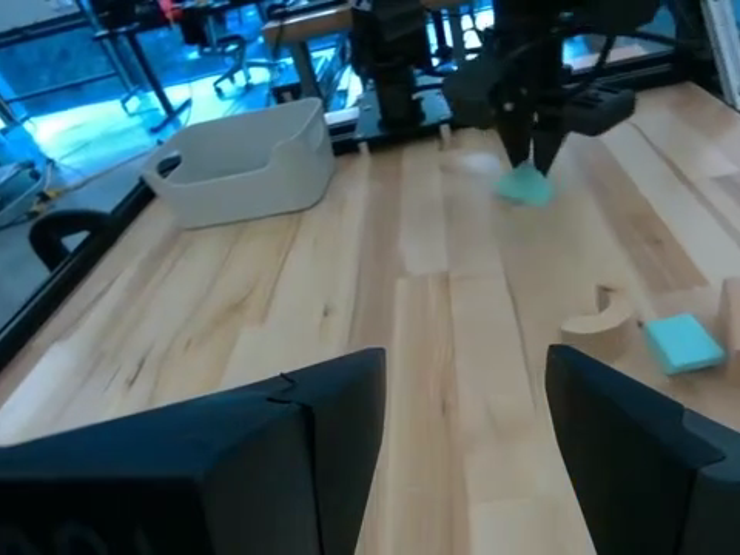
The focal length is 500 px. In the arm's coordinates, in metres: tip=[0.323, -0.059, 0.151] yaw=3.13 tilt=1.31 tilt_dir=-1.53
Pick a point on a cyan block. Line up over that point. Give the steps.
Cyan block: at (685, 347)
Spot straight below the gripper: below the picture
Error right in the picture ≈ 0.116 m
Error up in the picture ≈ 0.133 m
Picture right, in the arm's axes = (cos(yaw), sin(yaw)) = (cos(3.13), sin(3.13)) = (-1.000, 0.012)
Picture up, in the arm's axes = (-sin(yaw), cos(yaw)) = (-0.012, -1.000)
Move = error right × picture right + error up × picture up = 0.116 × (-1.000, 0.012) + 0.133 × (-0.012, -1.000) = (-0.118, -0.132) m
New position = tip + move = (0.323, -0.059) + (-0.118, -0.132) = (0.205, -0.191) m
Distance to move = √((-0.118)² + (-0.132)²) = 0.177 m
Lined up to begin with (within 0.02 m)? 0.177 ≥ 0.02, so no
